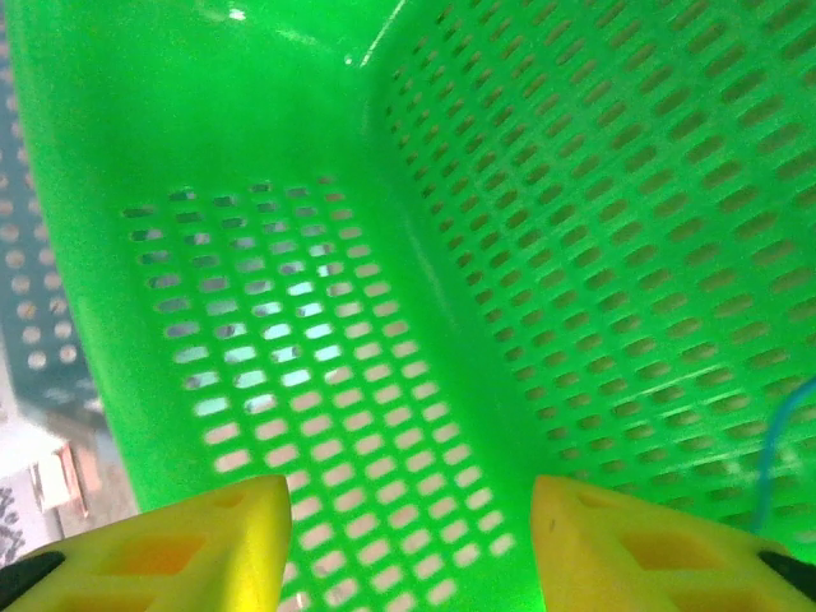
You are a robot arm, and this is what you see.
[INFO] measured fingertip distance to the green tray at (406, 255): 103 mm
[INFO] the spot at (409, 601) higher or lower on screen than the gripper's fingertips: lower
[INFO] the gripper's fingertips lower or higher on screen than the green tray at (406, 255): lower
